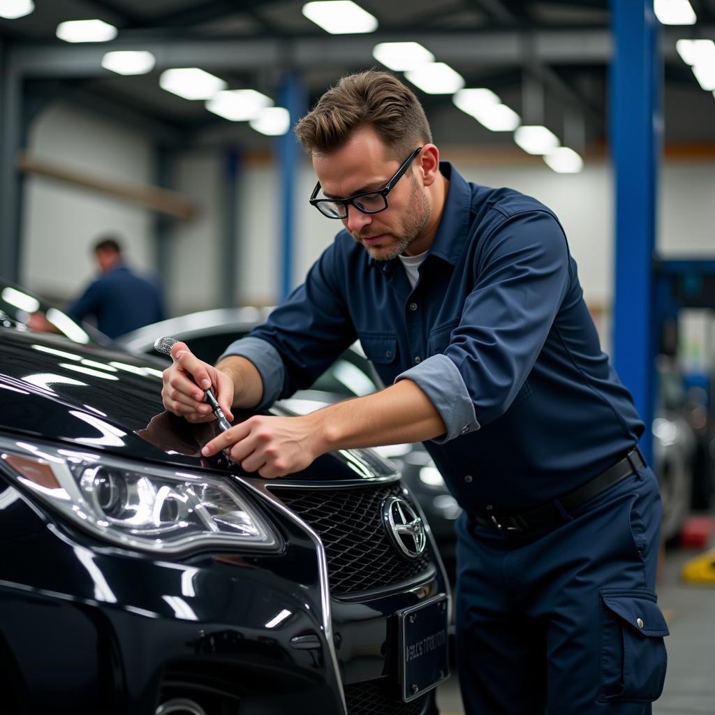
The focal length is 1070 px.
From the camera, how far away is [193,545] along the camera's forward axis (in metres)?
1.47

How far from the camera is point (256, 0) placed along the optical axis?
1152 cm

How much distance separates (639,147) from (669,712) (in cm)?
297

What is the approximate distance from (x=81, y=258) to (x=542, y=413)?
14.5 metres

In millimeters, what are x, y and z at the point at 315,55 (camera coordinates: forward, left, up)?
(10625, 411, 2987)

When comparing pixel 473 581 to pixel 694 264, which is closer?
pixel 473 581

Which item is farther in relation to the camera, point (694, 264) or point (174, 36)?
point (174, 36)

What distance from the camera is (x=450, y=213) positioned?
6.23 feet

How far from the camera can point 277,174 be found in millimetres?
17844

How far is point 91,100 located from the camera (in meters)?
15.9

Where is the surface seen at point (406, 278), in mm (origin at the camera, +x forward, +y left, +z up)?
(1996, -90, 147)

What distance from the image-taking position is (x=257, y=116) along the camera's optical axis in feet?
46.4

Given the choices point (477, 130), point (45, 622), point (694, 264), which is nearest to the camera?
point (45, 622)

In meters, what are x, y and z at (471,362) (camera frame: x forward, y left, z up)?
(1.58, -0.17, -0.01)

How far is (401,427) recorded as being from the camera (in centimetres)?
154

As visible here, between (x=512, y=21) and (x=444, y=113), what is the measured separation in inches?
234

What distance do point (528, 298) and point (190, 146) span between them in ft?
55.6

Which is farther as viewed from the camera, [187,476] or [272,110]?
[272,110]

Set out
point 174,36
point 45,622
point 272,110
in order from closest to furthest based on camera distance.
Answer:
point 45,622
point 174,36
point 272,110

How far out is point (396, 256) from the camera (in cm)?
191

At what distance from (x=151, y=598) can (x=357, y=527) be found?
46cm

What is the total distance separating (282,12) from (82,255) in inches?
205

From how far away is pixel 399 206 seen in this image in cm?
179
